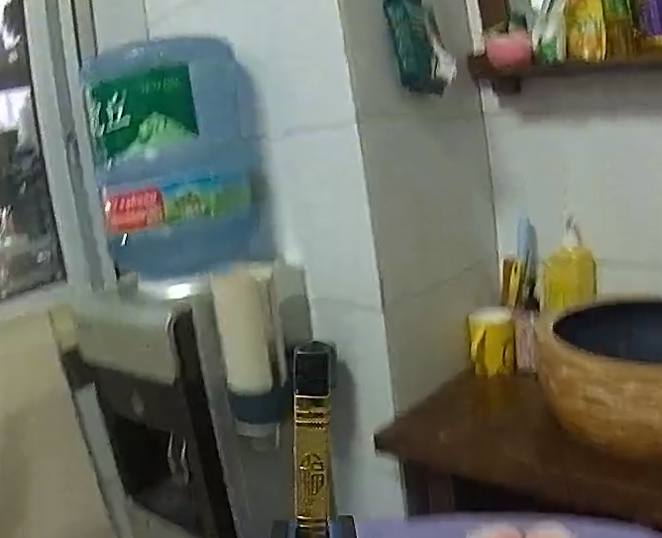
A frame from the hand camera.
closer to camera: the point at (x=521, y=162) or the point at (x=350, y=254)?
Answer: The closer one is the point at (x=350, y=254).
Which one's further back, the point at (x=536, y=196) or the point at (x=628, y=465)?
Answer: I'd go with the point at (x=536, y=196).
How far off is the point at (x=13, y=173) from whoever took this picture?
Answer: 1.078 metres or so.
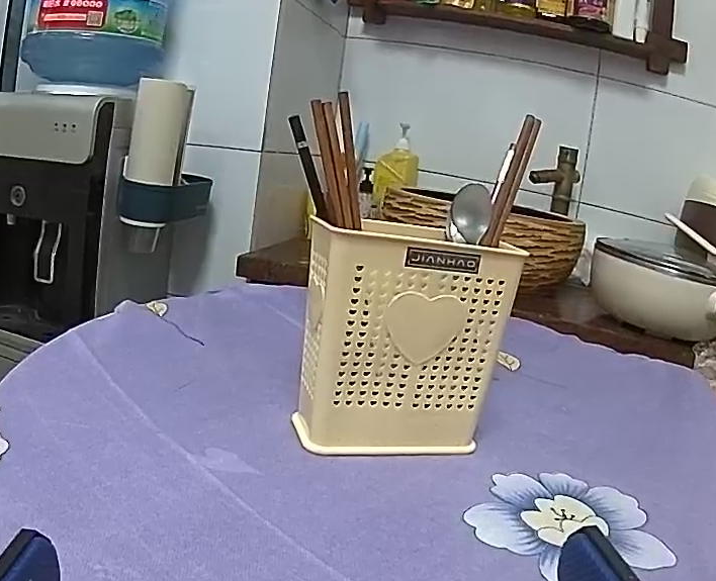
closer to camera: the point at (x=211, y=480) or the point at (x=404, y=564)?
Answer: The closer one is the point at (x=404, y=564).
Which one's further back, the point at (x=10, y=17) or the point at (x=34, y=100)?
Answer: I'd go with the point at (x=10, y=17).
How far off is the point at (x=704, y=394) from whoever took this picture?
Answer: 0.623 metres or so.
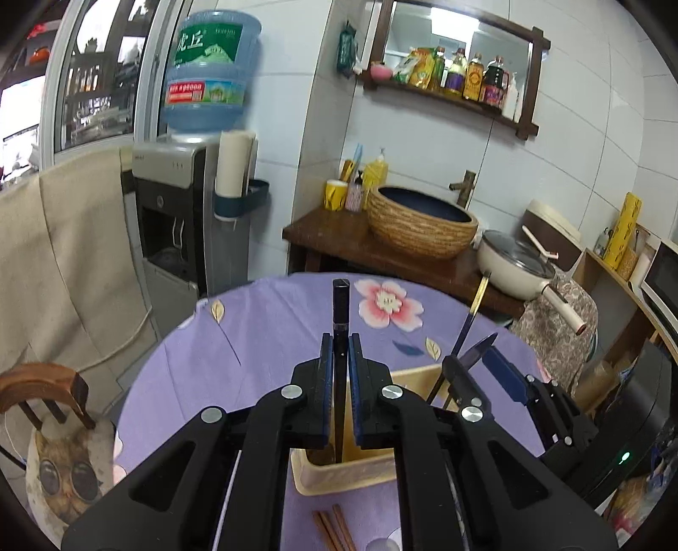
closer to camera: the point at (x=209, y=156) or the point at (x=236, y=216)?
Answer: The closer one is the point at (x=209, y=156).
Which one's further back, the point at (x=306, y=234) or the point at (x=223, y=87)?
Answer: I'd go with the point at (x=306, y=234).
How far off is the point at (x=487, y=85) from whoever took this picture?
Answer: 0.652 metres or so.
